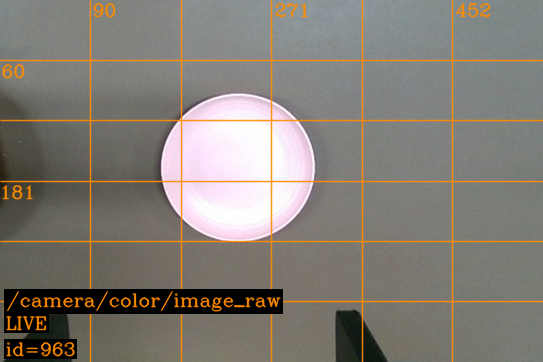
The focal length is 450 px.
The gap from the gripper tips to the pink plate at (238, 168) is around 16.8in.
